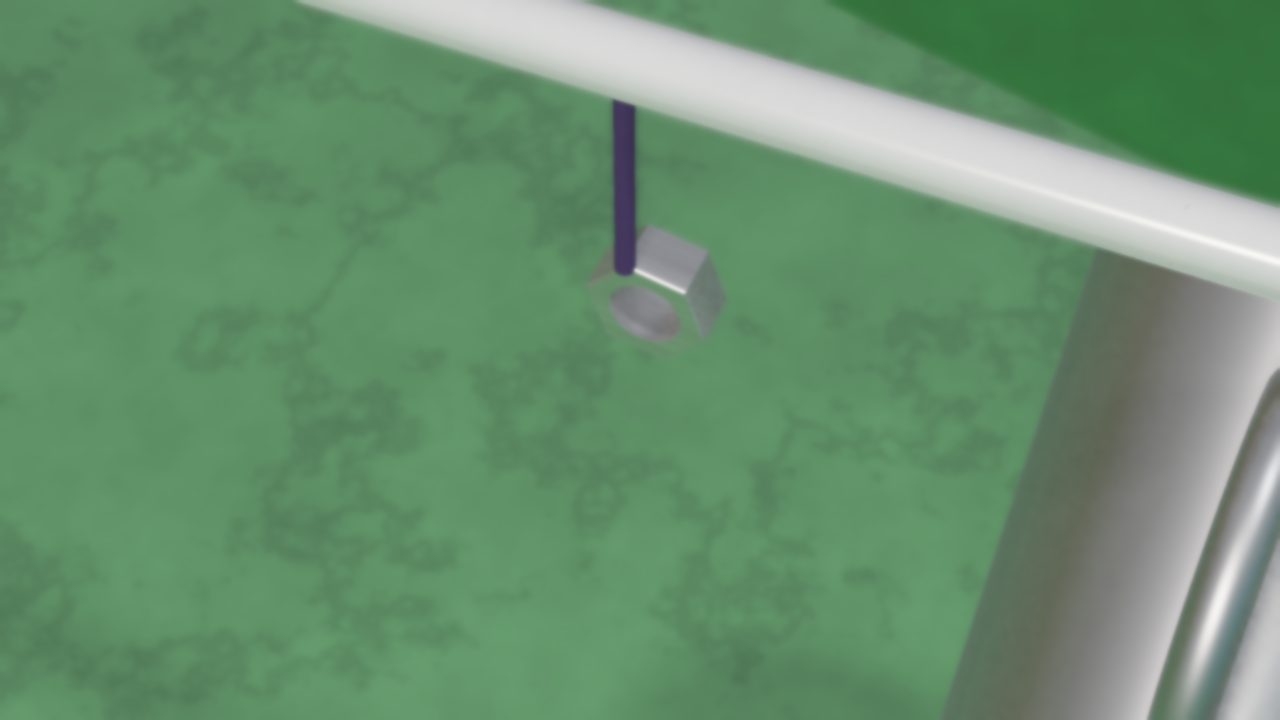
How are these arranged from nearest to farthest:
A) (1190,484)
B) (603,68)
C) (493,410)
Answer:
(603,68) < (1190,484) < (493,410)

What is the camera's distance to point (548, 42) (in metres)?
0.408

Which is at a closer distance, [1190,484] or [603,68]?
[603,68]

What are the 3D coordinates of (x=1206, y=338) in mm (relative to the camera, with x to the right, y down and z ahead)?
(91, -3, 434)

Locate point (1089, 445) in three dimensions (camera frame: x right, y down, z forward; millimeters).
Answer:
(75, 14, 450)

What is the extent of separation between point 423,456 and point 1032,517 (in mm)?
407

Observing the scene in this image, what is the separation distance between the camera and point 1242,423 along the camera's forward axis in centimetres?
43.0

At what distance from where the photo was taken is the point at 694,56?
15.83 inches

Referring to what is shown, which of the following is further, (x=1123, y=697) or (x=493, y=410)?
(x=493, y=410)

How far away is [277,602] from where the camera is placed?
809 millimetres

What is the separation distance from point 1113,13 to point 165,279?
1.144 metres

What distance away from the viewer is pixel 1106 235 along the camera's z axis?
0.387 meters

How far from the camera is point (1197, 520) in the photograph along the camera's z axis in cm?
43.3

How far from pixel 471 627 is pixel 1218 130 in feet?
3.742

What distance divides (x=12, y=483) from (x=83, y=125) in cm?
15.8

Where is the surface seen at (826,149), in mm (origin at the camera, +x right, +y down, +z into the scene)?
(27, -31, 398)

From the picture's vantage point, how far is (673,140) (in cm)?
93.6

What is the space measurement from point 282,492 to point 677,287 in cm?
41.1

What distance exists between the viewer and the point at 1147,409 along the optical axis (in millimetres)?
440

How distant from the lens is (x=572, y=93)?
95.1 centimetres

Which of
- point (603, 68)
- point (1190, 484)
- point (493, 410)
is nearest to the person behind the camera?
point (603, 68)

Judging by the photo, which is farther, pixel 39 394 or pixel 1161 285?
pixel 39 394
